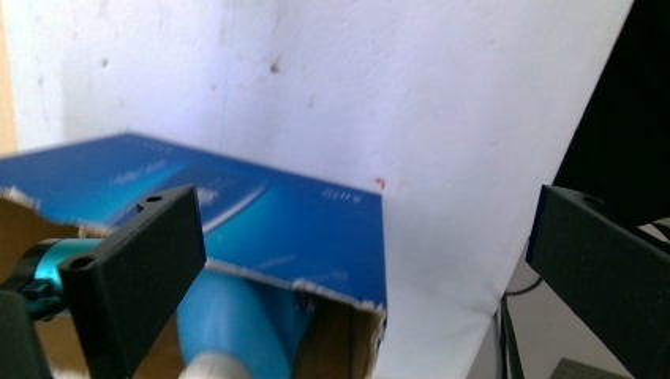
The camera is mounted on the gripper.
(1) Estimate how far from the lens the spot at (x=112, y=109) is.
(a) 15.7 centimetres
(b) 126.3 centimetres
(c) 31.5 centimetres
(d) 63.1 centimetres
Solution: (c)
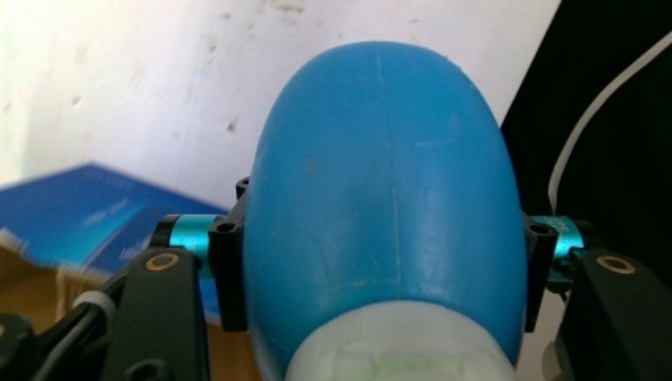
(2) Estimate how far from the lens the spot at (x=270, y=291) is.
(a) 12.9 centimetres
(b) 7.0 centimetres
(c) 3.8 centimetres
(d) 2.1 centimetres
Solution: (b)
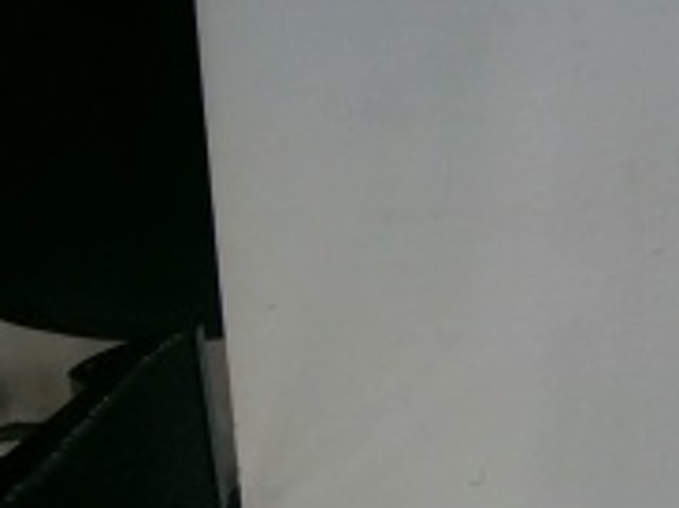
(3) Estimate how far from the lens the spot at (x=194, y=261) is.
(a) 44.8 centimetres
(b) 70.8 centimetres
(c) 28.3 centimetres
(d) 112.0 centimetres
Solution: (a)
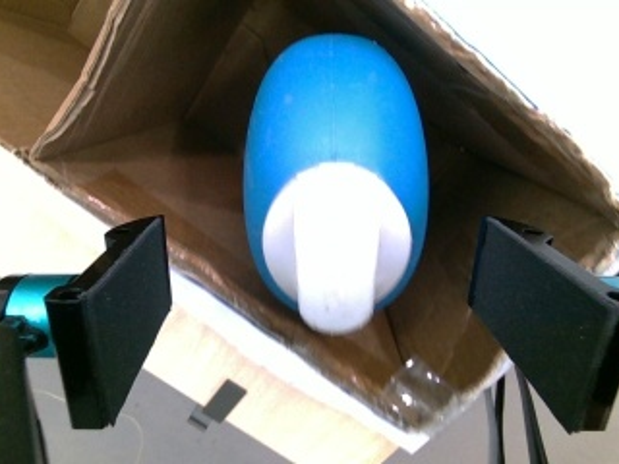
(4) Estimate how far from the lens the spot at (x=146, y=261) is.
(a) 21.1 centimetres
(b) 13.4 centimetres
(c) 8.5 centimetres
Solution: (c)
